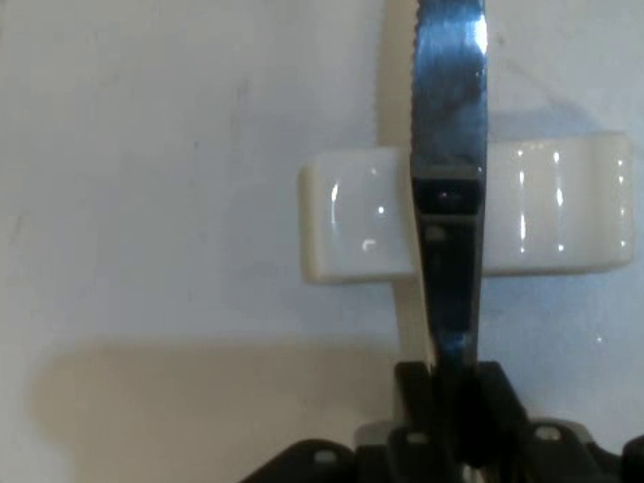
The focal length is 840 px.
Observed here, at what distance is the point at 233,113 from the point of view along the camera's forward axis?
219mm

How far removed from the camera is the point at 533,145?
0.641 ft

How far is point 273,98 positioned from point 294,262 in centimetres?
4.3

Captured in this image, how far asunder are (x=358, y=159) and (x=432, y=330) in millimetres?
48

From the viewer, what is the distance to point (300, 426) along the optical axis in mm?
213

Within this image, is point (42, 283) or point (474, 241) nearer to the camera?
point (474, 241)

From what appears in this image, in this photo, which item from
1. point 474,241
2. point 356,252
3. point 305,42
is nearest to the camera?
point 474,241

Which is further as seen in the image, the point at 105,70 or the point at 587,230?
the point at 105,70

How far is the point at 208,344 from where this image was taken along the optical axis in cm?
21.6

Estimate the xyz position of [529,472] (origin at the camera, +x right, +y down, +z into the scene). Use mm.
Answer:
(31, 35, 129)

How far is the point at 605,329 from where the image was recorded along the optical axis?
0.210m

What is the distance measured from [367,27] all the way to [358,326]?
0.252 ft

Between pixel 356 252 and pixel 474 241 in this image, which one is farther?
pixel 356 252

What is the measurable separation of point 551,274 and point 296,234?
0.064 m

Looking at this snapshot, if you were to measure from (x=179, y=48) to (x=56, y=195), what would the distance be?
1.99 inches

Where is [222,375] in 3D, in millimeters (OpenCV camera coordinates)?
(-26, 34, 215)

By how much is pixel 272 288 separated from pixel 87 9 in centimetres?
8.9

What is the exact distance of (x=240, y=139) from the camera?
0.219 metres

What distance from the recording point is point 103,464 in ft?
0.707

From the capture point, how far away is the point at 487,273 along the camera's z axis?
199 mm

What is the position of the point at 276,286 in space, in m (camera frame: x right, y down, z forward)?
(-0.012, 0.011, 0.216)

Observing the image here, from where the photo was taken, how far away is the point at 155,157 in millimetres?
220

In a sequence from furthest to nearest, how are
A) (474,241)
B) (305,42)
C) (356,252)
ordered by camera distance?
(305,42) → (356,252) → (474,241)
